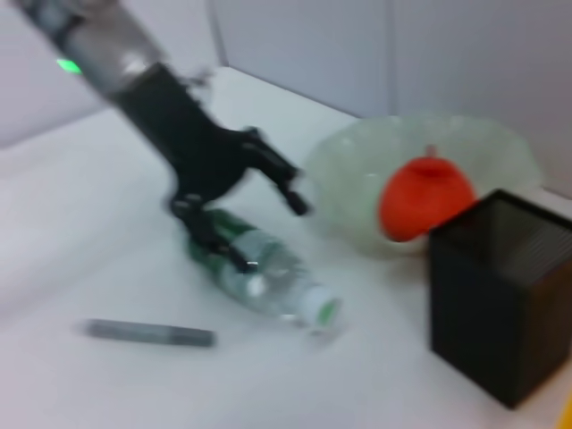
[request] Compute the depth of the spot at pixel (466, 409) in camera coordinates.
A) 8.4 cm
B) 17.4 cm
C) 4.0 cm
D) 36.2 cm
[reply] D)
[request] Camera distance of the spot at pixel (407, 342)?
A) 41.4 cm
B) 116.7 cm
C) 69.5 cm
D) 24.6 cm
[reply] A)
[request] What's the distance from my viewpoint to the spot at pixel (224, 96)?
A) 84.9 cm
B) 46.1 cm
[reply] A)
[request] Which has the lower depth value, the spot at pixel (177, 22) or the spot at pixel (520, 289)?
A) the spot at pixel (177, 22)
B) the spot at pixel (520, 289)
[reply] B)
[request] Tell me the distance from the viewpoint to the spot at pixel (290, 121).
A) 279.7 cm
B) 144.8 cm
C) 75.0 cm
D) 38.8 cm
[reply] C)
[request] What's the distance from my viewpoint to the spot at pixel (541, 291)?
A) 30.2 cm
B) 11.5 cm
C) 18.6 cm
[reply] A)
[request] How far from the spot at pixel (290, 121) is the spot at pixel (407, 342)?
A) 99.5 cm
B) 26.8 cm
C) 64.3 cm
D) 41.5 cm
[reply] D)
